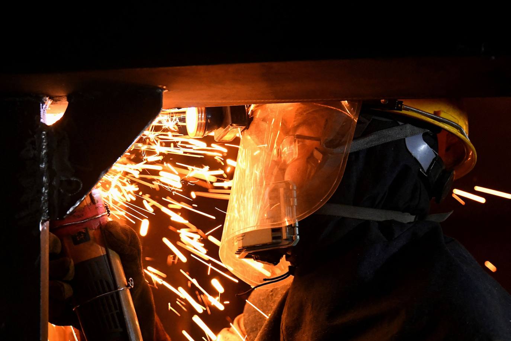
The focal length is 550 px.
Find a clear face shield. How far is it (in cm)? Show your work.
Pixel: (282, 180)
Opposite edges: (235, 274), (325, 102)
Size in pixels = √((325 - 235)² + (274 - 102)²) = 194 px
Actual size ≈ 26.8 cm
Distance from the camera = focal length × actual size / size in pixels = 550 × 26.8 / 194 = 76.0 cm
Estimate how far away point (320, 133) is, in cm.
74.6
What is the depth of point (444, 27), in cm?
48.2
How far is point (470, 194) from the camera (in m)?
1.116
